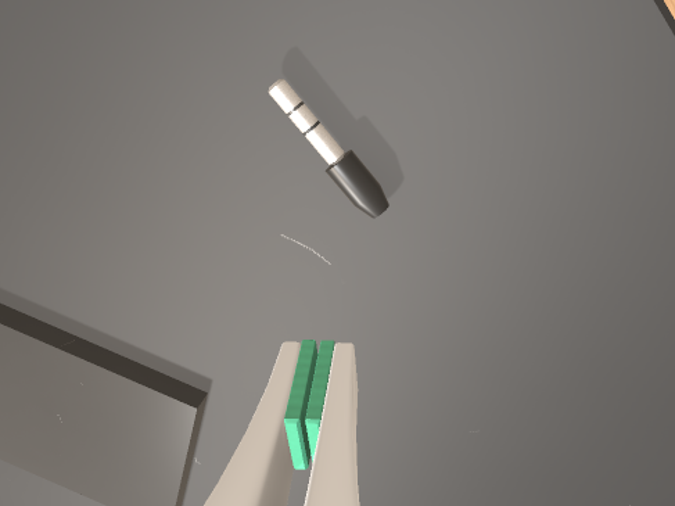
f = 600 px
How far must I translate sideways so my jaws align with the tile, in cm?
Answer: Approximately 13.8 centimeters left.
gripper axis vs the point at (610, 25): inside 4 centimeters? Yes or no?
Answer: no
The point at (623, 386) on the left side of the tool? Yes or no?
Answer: no
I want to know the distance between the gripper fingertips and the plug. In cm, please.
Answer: It's 8.7 centimeters.
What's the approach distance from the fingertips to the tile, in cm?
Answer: 9.8 centimeters in the pointing direction.
